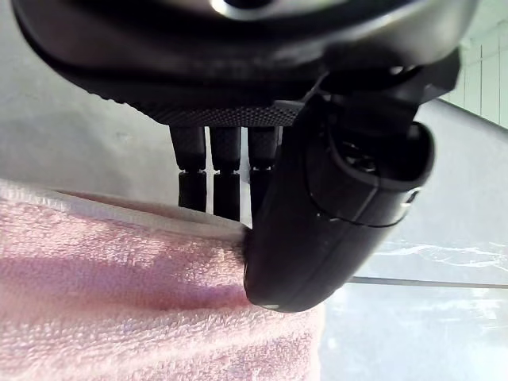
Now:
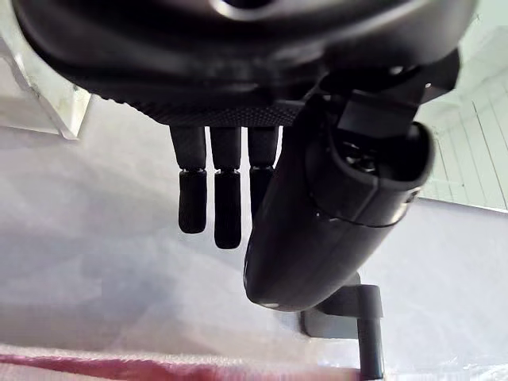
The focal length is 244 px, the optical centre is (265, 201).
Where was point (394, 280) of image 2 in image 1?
hidden
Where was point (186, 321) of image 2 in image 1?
[121, 153]
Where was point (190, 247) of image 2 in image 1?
hidden
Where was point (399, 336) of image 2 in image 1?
hidden
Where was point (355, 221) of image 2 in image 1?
on the gripper
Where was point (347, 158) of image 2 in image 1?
on the gripper
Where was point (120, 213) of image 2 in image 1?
hidden
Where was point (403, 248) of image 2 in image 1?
hidden
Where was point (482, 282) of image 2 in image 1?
hidden
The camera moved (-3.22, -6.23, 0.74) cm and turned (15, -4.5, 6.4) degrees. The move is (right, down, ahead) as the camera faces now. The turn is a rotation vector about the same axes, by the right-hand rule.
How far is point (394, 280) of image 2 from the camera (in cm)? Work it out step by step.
In image 1: hidden, so can't triangulate
Depth ≈ 24.2 cm
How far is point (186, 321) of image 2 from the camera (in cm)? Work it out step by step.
In image 1: (121, 153)
Lens distortion: small
Corrected for the turn = (121, 153) rotated by (-15, 4.5, -6.4) degrees = (146, 233)
Parallax in y = 233 − 321 = -88 px
Pixels from centre = 233 − 201 = 32 px
Depth = (focal length × move down − pixels from centre × move ahead) ÷ parallax = (244 × (-6.23) − 32 × 0.74) ÷ (-88) = (-1520.12 − 23.68) ÷ (-88) = -1543.8 ÷ (-88) = 17.5 cm
